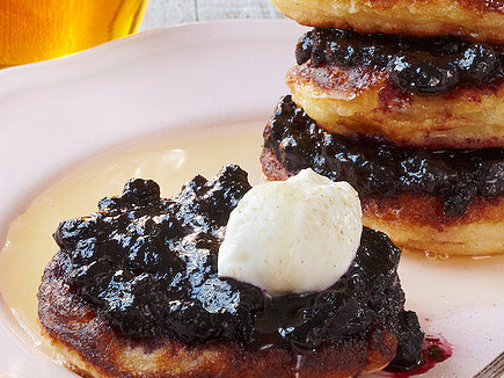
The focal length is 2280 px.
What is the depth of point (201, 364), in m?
0.491
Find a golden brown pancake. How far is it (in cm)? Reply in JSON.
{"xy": [462, 110], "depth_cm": 55.0}
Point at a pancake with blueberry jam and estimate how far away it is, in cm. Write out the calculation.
Location: (211, 319)
Edge pixels: (43, 276), (422, 341)
Size in the image = √((422 − 43)² + (341 − 276)²) = 385 px
True size ≈ 8.4 cm
Distance from the camera = focal length × true size ÷ size in the image = 2280 × 8.4 ÷ 385 = 49.7 cm
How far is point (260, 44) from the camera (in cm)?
63.6
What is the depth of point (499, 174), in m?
0.563
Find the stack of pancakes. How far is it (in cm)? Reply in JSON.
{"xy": [453, 84], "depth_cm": 54.6}
